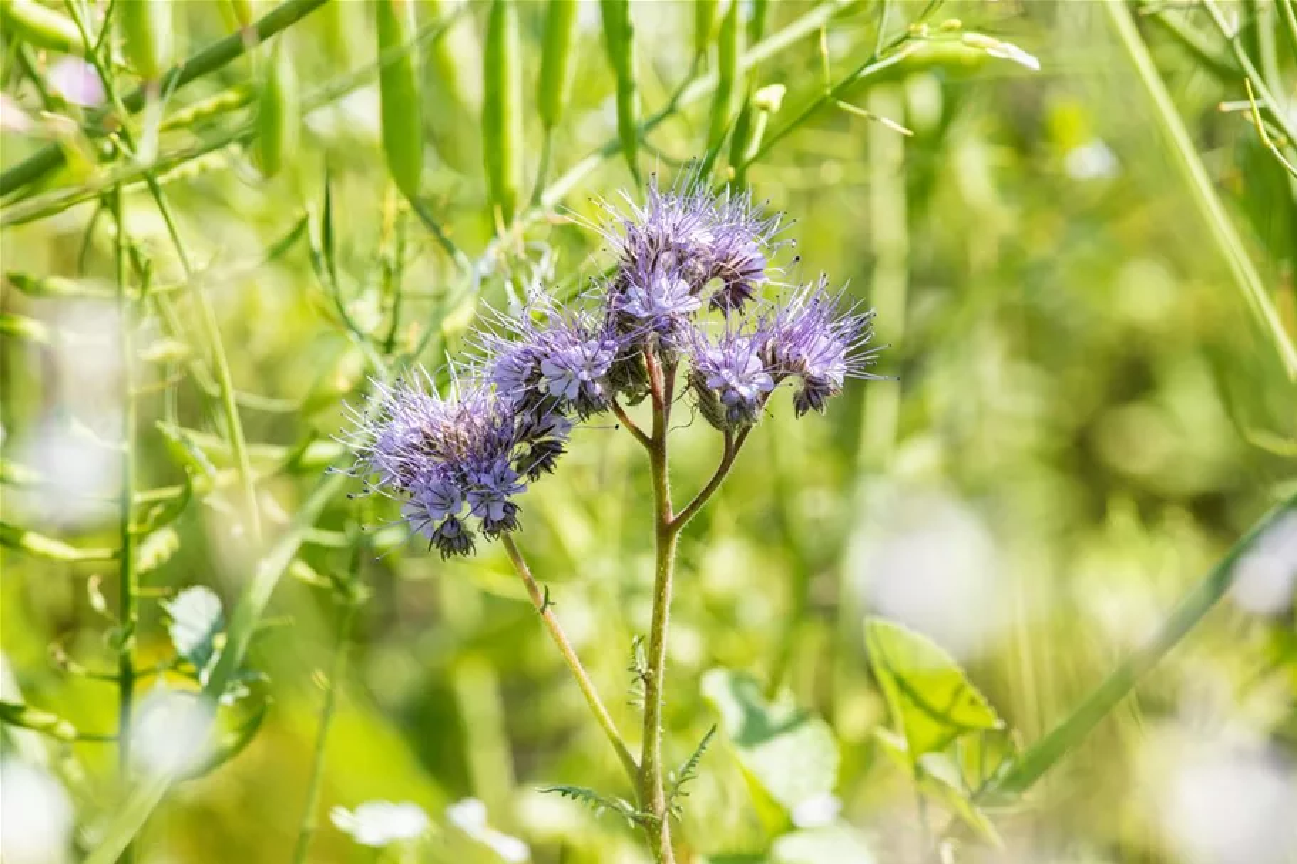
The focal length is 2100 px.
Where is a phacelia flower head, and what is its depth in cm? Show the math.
Position in the image: (454, 459)
Opposite edges: (362, 439), (551, 467)
Size in the image = √((551 − 362)² + (467 − 439)²) = 191 px
Real size ≈ 3.2 cm
Depth = focal length × real size / size in the image = 2100 × 3.2 / 191 = 35.2 cm
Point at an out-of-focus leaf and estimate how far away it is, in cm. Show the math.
Position in the image: (773, 745)
Opposite edges: (718, 669), (812, 797)
Size in the image = √((812 − 718)² + (797 − 669)²) = 159 px
Real size ≈ 3.2 cm
Depth = focal length × real size / size in the image = 2100 × 3.2 / 159 = 42.3 cm
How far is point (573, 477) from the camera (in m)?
0.579
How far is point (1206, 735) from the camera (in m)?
0.497
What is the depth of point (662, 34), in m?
0.600
